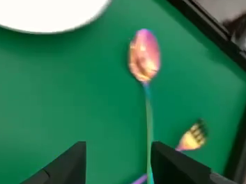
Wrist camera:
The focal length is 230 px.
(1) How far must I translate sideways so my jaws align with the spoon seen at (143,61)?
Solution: From here, 5 cm right.
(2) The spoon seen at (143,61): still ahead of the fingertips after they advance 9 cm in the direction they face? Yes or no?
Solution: Yes
